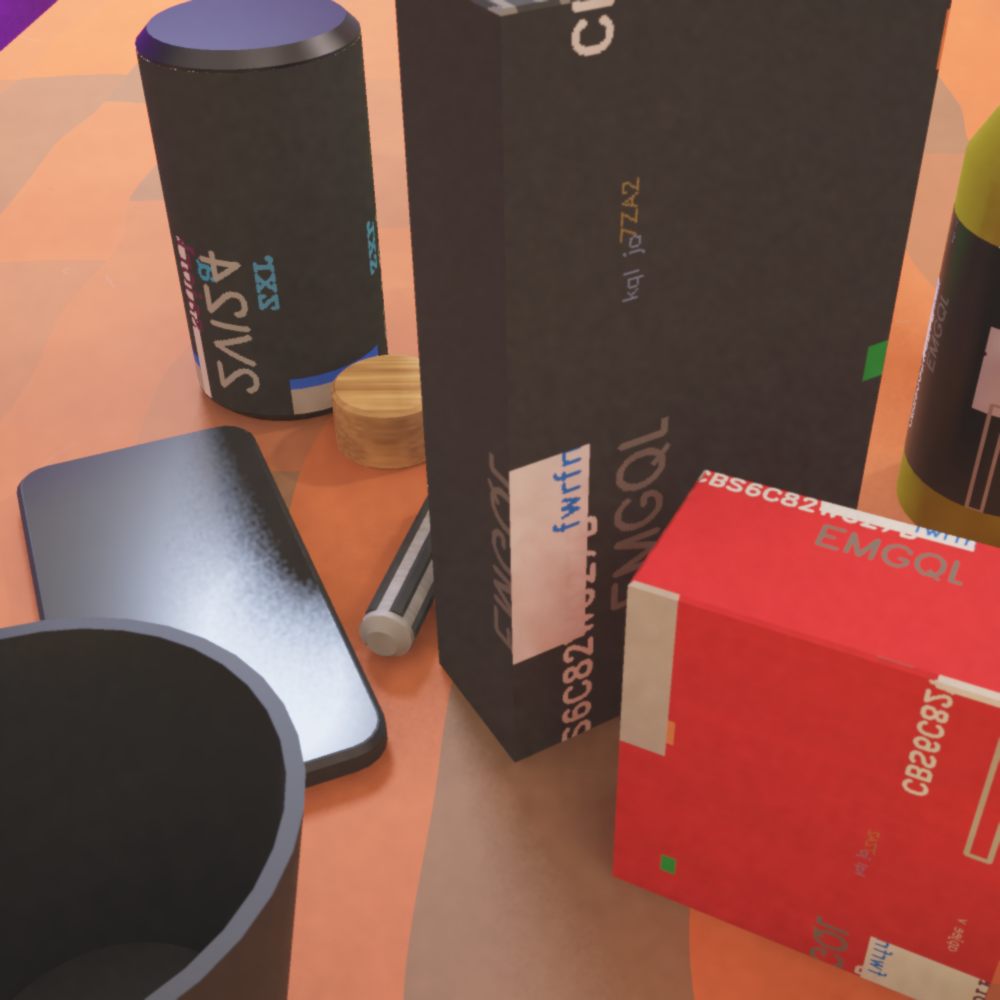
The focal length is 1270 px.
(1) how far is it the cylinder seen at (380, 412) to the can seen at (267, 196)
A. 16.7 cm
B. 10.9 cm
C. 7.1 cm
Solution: C
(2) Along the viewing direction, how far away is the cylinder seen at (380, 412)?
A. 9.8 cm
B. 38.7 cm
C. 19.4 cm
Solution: B
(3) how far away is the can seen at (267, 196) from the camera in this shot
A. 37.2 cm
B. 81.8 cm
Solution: A
